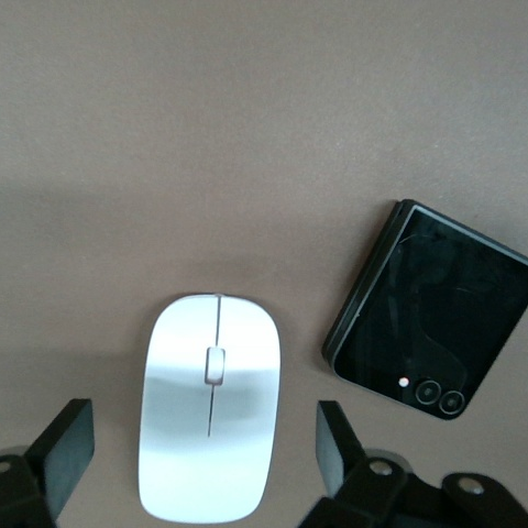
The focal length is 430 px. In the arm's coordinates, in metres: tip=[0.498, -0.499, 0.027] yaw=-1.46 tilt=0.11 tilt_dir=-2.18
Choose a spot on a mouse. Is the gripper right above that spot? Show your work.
Mouse: pixel (209, 424)
Where the gripper would land: (203, 414)
Gap right in the image ≈ 0.003 m
Gap up in the image ≈ -0.004 m
Image right, in the arm's axes = (cos(yaw), sin(yaw)) = (cos(-1.46), sin(-1.46)) = (0.111, -0.994)
Image up, in the arm's axes = (-sin(yaw), cos(yaw)) = (0.994, 0.111)
Move = gap right × image right + gap up × image up = 0.003 × (0.111, -0.994) + (-0.004) × (0.994, 0.111) = (-0.004, -0.003) m
Goal = tip + move = (0.498, -0.499) + (-0.004, -0.003) = (0.494, -0.502) m
Length of the move = √((-0.004)² + (-0.003)²) = 0.005 m
Lined up (within 0.02 m)? 0.005 < 0.02, so yes
